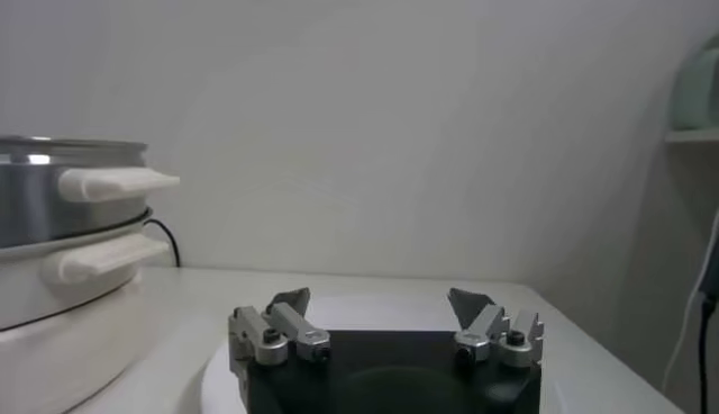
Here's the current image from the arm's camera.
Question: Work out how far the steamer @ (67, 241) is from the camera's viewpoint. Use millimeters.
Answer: About 268 mm.

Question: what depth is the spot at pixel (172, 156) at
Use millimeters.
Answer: About 640 mm.

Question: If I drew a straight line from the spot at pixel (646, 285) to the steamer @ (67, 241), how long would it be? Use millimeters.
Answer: About 856 mm.

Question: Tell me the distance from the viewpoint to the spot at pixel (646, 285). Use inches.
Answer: About 26.7 in.

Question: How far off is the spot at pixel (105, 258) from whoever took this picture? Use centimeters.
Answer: About 27.8 cm.

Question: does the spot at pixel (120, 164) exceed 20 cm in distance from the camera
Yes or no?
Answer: Yes.

